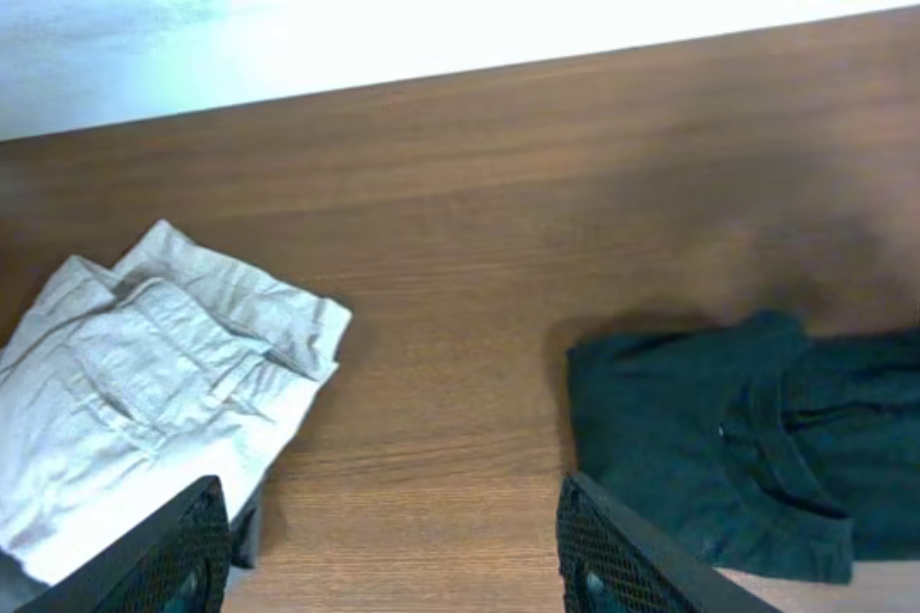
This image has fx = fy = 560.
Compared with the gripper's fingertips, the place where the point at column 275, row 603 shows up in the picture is lower.
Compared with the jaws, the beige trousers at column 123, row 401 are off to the left.
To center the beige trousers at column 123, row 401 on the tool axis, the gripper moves 213 mm to the left and 182 mm down.
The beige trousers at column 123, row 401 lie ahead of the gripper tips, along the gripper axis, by 282 mm.
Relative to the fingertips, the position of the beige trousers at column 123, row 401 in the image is higher.
